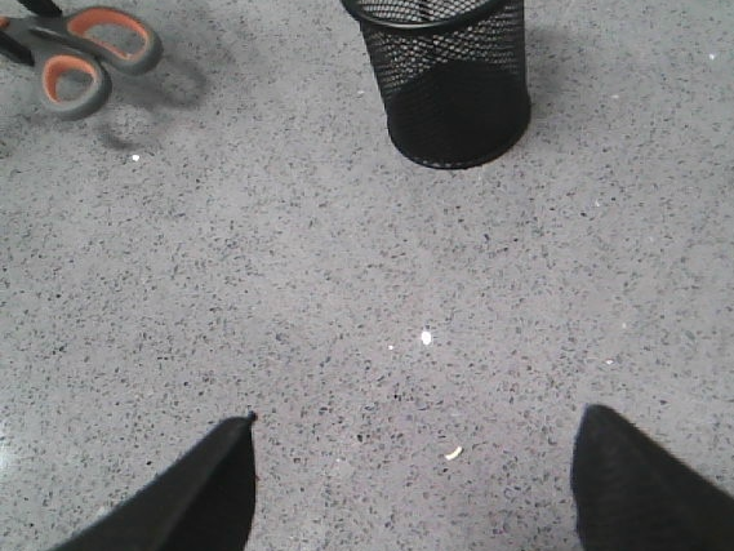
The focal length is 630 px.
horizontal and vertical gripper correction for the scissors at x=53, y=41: left 213 millimeters / up 74 millimeters
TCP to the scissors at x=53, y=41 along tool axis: 310 millimeters
